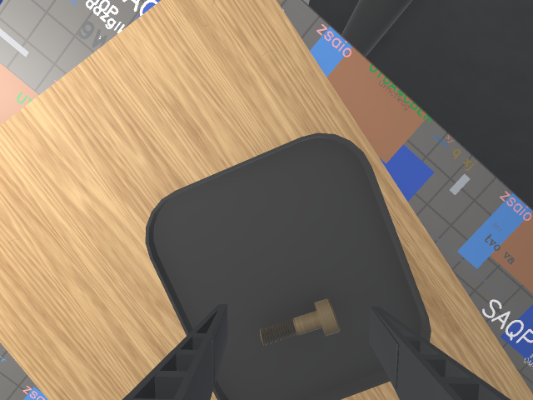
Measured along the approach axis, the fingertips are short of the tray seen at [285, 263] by 8 centimetres.
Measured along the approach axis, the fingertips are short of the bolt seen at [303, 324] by 6 centimetres.
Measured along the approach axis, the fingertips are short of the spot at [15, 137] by 8 centimetres.
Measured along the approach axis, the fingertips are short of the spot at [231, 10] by 8 centimetres.
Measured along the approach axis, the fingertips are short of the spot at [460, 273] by 9 centimetres.
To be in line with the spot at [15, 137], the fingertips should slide 20 centimetres to the left.
